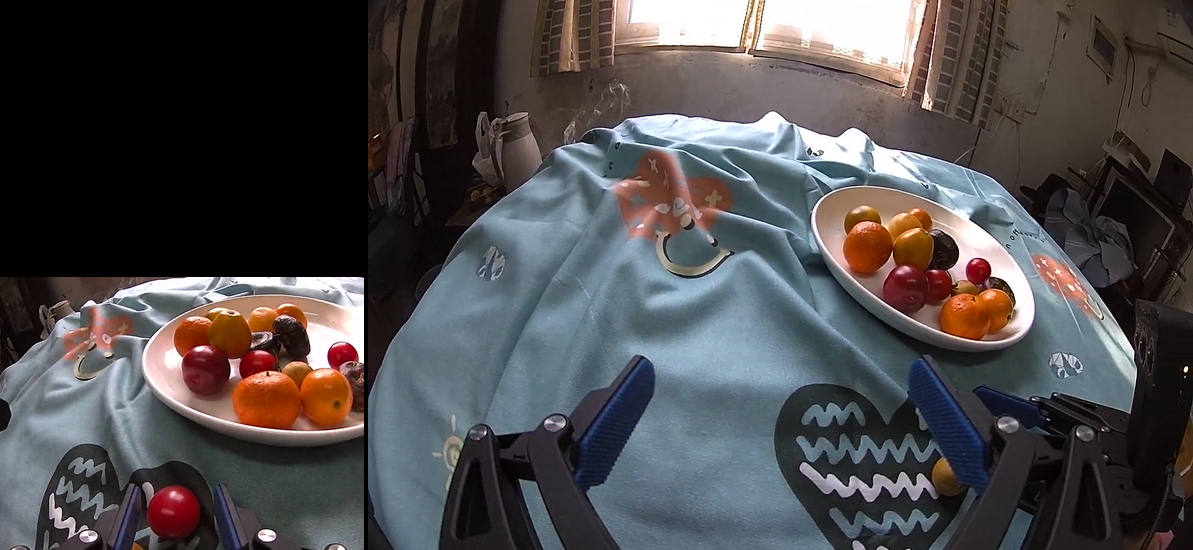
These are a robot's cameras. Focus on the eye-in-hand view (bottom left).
breadth of the small round red tomato @ (x=173, y=511): 29 mm
the small round red tomato @ (x=173, y=511) z distance from camera: 115 mm
